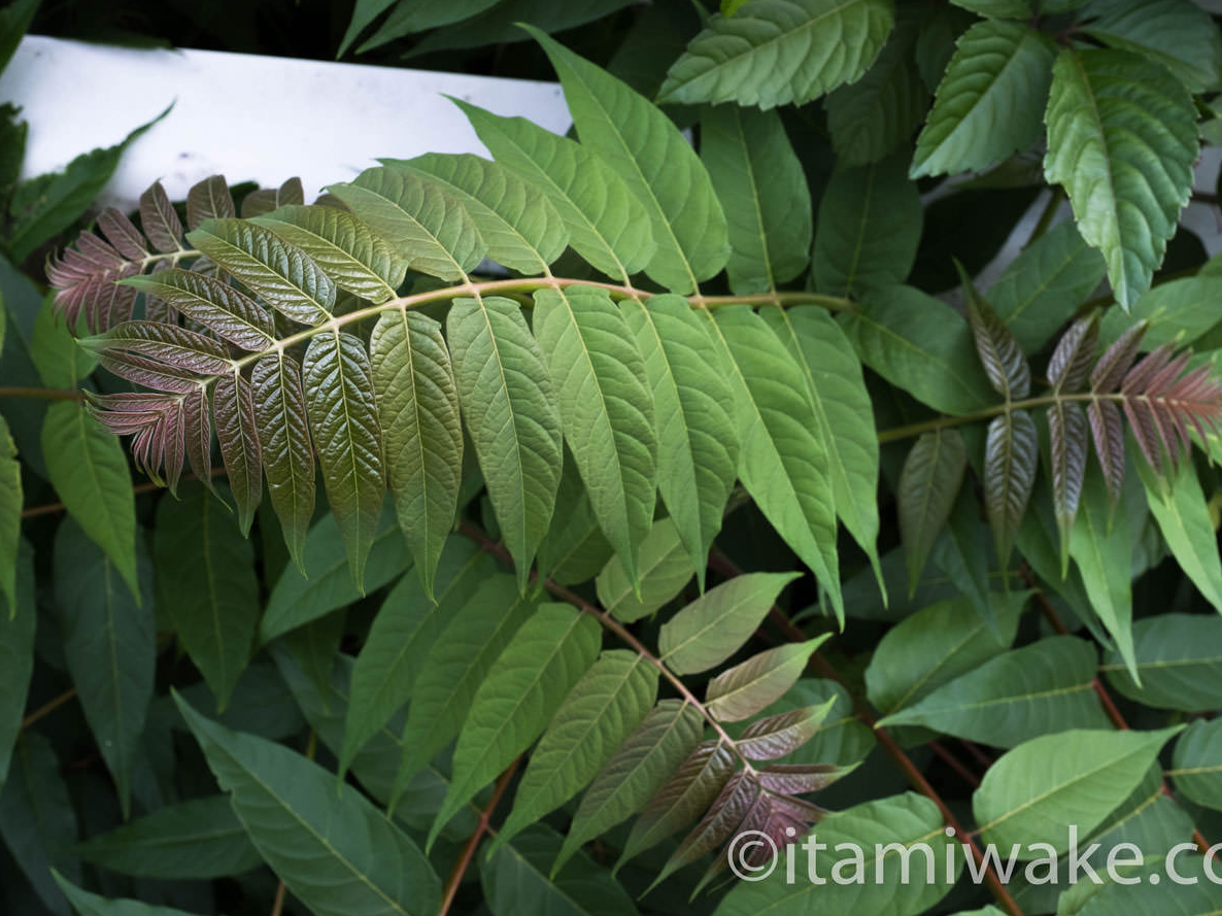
object width the green leaflet at (782, 443):
2.8 cm.
estimated 3D distance, the glossy green leaf at (507, 418) to the green leaflet at (782, 443):
11.2 cm.
bigger in real life the green leaflet at (782, 443) or the glossy green leaf at (507, 418):
The green leaflet.
camera proximity the green leaflet at (782, 443) vs the glossy green leaf at (507, 418):
The glossy green leaf.
